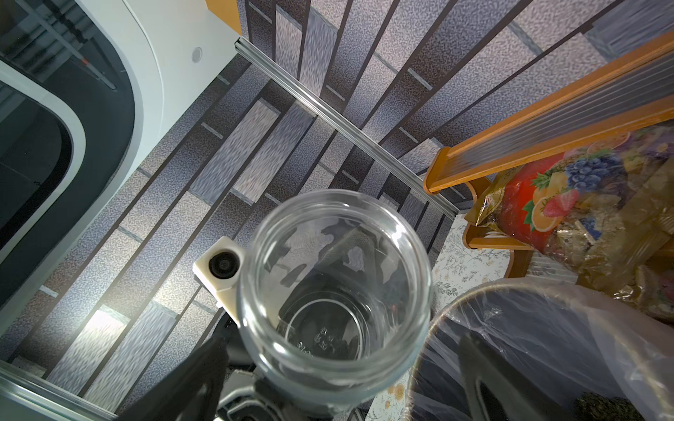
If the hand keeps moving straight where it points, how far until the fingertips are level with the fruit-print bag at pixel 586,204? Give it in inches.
8.1 inches
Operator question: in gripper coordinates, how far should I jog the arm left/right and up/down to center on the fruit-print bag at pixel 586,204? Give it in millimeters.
right by 304 millimeters, down by 34 millimeters
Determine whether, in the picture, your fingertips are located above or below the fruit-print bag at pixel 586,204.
below
